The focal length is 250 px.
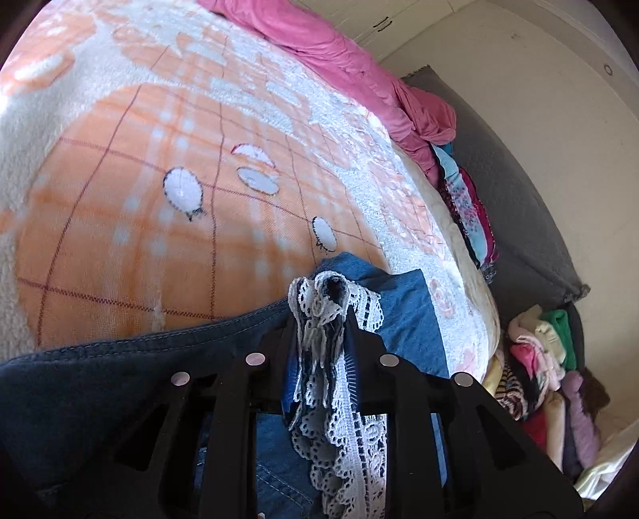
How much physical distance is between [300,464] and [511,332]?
3.867 ft

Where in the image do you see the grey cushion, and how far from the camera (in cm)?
[519,192], 110.3 cm

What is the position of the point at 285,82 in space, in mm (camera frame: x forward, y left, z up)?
(318, 53, 273)

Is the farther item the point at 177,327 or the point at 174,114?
the point at 174,114

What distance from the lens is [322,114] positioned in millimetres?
348

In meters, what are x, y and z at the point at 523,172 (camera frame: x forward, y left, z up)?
(1.125, -1.335, 0.536)

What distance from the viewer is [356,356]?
0.262 feet

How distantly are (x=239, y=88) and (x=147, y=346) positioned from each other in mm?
256

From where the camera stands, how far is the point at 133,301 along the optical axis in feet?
0.25

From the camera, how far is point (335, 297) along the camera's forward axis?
0.12m

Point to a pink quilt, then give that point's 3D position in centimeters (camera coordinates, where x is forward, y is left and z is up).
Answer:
(352, 68), at (61.3, -10.4, 59.1)

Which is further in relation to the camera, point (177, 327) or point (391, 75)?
point (391, 75)

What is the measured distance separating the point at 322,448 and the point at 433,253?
38.7cm

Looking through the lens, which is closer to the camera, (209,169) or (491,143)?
(209,169)

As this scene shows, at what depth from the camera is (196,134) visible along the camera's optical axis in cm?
14.1

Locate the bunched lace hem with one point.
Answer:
(324, 304)

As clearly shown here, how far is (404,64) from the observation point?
6.611 feet

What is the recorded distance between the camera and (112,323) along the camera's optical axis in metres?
0.06

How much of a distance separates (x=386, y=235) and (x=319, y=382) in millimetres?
226

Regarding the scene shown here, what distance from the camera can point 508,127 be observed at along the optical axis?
4.150 ft
